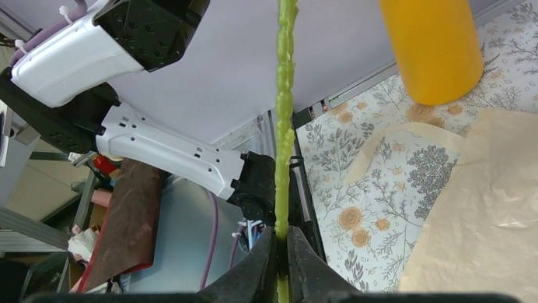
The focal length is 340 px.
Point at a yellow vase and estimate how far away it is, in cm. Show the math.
Location: (431, 29)
Endpoints: (395, 56), (476, 34)
Size in pixels = sqrt((476 - 395)^2 + (56 - 34)^2) = 84 px
Physical size ≈ 11.7 cm
Distance from the camera = focal length * physical size / size in pixels = 340 * 11.7 / 84 = 47.4 cm
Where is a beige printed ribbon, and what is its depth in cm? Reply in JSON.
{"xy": [449, 140], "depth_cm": 50.6}
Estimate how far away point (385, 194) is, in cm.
52.7
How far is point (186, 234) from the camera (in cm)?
74.7
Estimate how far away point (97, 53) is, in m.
0.302
